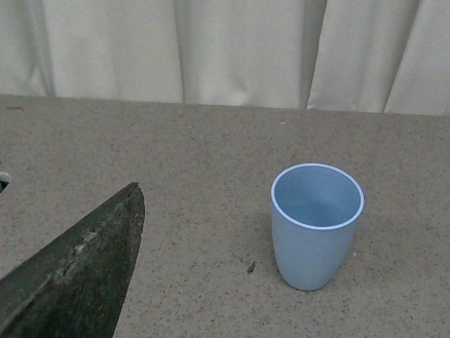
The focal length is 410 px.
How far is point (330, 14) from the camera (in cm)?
57.1
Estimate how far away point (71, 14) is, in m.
0.586
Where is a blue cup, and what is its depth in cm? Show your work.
Position in the image: (316, 198)
Endpoints: (317, 163), (317, 288)
Span in pixels = 288 - 163 = 125 px
True span: about 11.5 cm
Distance from the camera = focal length * true span / span in pixels = 410 * 11.5 / 125 = 37.7 cm
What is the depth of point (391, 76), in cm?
64.5
